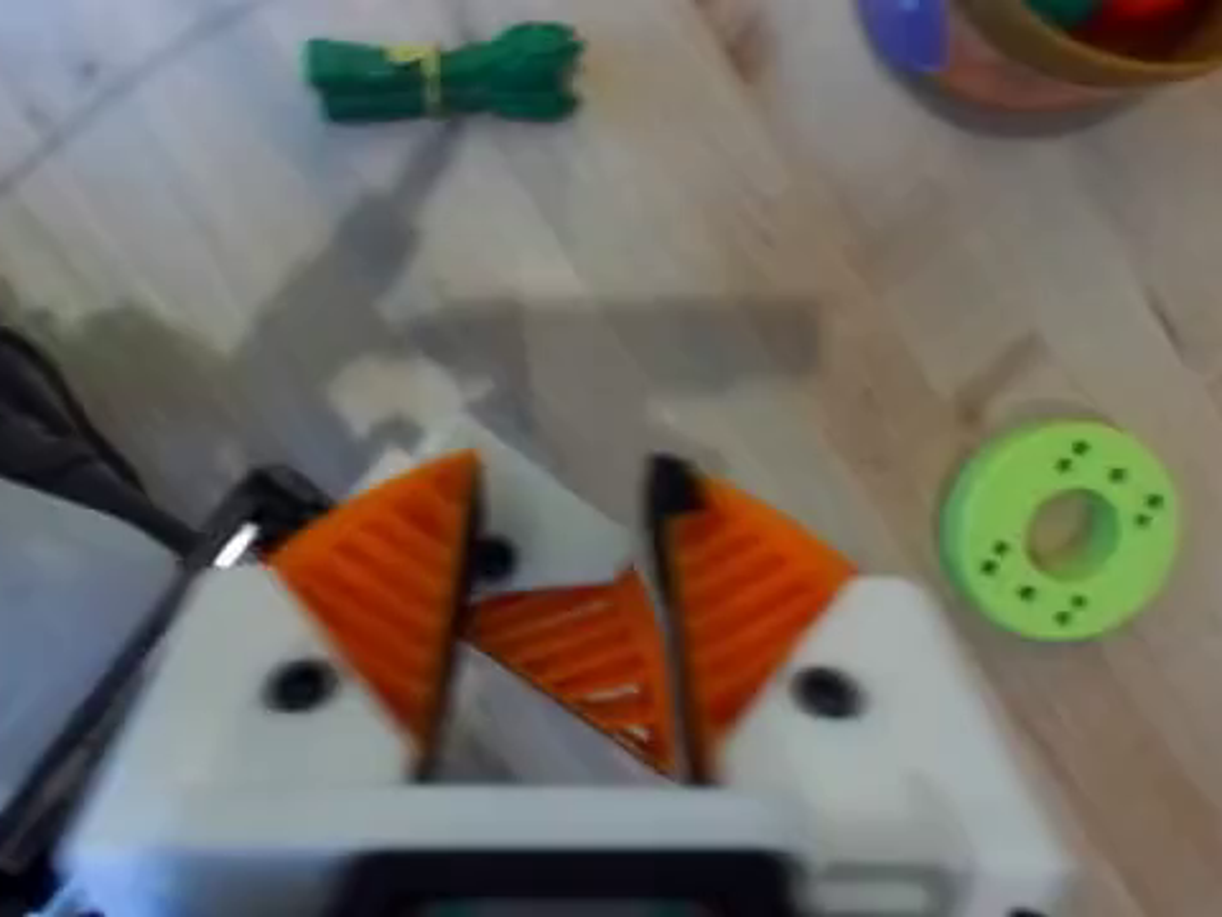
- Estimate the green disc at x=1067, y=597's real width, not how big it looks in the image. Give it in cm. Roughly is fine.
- Close to 9 cm.
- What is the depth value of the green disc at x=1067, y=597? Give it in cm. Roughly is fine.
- 37 cm from the camera.
